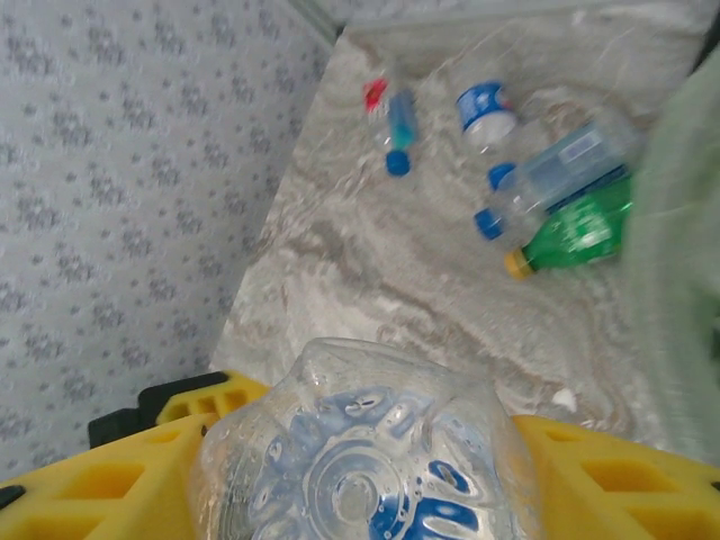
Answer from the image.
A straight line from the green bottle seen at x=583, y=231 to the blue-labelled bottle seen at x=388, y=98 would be 31.3 cm long.
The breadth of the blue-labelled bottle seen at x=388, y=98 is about 6.2 cm.
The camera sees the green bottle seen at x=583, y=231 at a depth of 37.4 cm.
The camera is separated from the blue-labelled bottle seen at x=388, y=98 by 56.9 cm.
